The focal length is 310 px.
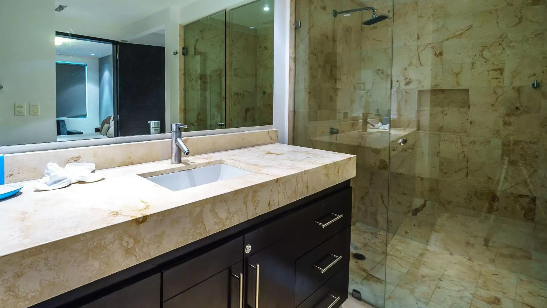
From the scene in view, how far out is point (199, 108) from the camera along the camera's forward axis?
1648mm

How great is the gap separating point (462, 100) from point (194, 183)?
2184 millimetres

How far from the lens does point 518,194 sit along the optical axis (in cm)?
219

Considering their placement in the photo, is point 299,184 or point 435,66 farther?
point 435,66

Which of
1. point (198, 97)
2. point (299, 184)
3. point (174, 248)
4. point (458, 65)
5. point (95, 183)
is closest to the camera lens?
point (174, 248)

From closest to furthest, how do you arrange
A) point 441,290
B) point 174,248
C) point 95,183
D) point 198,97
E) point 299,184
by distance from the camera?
point 174,248
point 95,183
point 299,184
point 198,97
point 441,290

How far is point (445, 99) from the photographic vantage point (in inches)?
98.3

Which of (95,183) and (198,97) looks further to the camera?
(198,97)

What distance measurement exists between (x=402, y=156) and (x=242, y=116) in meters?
1.46

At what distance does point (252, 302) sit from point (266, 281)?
0.10m

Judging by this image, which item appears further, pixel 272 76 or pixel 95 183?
pixel 272 76

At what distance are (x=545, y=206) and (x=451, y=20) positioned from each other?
1489 millimetres

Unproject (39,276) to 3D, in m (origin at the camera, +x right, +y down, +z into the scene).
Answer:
(-0.44, 0.23, 0.57)

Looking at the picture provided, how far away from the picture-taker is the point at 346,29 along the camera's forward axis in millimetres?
2379

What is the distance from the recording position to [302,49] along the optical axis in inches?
89.3

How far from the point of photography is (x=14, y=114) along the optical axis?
104cm

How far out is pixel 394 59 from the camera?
2535mm

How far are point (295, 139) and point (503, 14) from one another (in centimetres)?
169

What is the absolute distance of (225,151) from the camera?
5.70ft

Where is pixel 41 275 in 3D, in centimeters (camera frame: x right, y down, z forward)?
(-44, 23, 57)

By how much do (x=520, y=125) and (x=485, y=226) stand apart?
30.6 inches

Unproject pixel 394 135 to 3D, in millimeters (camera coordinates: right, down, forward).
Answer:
(986, -152, 2520)

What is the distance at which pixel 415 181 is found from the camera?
8.63 feet
